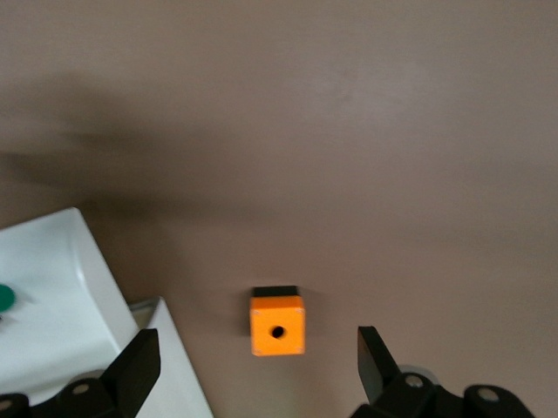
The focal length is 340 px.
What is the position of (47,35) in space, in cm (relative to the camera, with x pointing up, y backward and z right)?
(21.3, -40.6, -28.3)

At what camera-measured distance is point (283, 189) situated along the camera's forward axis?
0.48 metres

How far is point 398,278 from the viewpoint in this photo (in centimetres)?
53.4

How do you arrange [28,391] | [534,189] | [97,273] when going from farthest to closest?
[534,189]
[28,391]
[97,273]

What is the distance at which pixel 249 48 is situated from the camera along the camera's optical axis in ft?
1.39

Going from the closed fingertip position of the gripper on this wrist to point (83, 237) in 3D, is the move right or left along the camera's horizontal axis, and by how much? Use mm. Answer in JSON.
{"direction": "left", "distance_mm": 221}

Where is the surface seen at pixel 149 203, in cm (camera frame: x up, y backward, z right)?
(1.0, -47.4, -18.5)

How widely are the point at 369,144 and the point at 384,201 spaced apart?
8.7 cm

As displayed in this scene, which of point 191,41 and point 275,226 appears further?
point 275,226

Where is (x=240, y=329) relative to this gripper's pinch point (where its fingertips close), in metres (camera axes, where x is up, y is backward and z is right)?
(-0.133, -0.379, -0.055)

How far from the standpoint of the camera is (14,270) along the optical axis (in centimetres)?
41.1

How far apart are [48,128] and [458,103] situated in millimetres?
549

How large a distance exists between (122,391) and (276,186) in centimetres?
37.9

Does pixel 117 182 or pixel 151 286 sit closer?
pixel 117 182

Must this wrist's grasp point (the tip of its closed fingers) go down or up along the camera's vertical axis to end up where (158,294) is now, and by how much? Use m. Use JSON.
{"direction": "down", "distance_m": 0.070}

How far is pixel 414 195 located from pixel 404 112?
12.1 centimetres

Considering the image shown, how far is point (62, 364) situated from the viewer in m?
0.45

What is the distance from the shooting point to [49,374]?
1.478 ft

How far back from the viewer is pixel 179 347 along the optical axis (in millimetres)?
518

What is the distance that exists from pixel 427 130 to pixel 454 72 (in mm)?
80

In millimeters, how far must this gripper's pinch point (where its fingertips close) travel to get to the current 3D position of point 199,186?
338

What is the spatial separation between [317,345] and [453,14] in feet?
1.71

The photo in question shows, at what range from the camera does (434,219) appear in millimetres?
508

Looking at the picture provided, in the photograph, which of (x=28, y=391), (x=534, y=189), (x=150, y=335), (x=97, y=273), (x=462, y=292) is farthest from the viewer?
(x=462, y=292)

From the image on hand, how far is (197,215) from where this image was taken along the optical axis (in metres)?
0.48

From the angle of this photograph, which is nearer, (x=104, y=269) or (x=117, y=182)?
(x=104, y=269)

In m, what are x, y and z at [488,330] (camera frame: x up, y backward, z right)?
(-0.207, -0.574, 0.357)
